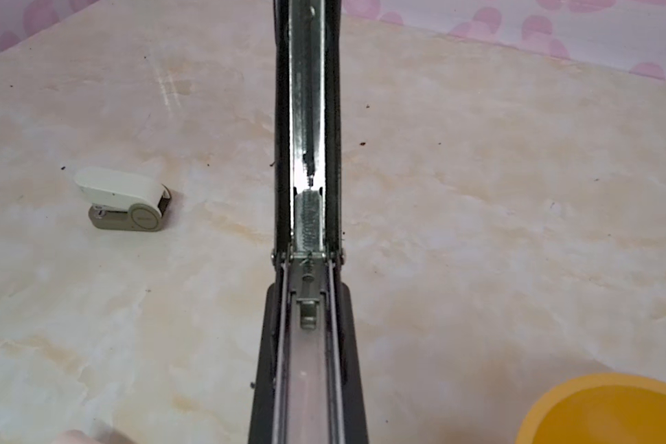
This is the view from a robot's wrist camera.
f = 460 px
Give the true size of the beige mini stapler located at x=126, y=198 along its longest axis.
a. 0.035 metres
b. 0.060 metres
b. 0.060 metres

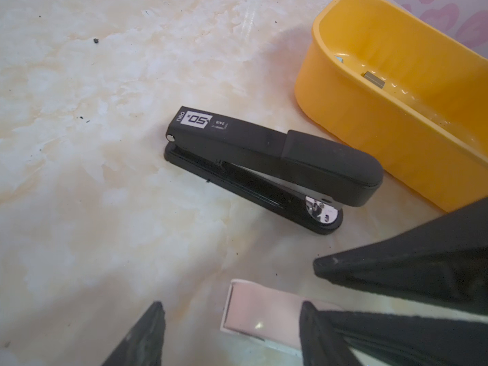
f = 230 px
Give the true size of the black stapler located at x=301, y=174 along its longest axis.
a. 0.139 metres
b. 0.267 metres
a. 0.139 metres

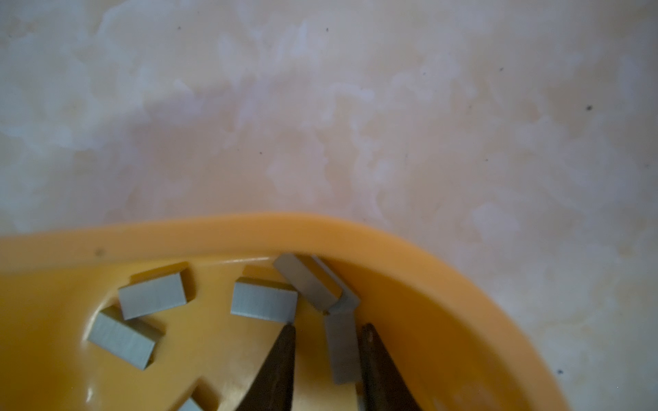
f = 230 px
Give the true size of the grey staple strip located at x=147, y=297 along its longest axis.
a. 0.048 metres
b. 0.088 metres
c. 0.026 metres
c. 0.026 metres

